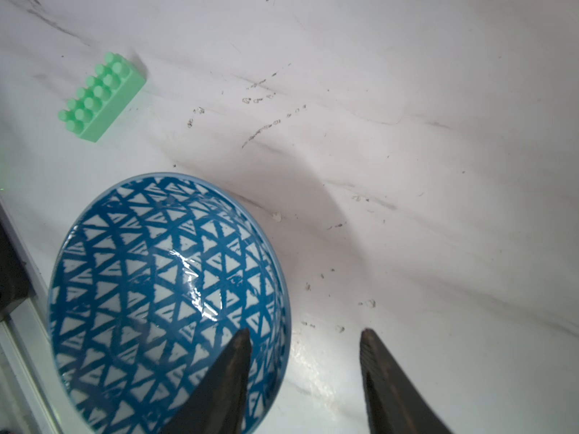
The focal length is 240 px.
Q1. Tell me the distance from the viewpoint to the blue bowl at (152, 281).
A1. Approx. 15.5 cm

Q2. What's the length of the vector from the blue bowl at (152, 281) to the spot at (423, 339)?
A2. Approx. 16.5 cm

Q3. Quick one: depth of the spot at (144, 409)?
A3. Approx. 12.7 cm

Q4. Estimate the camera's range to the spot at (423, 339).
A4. Approx. 13.9 cm

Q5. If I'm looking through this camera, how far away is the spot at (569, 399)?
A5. Approx. 12.4 cm

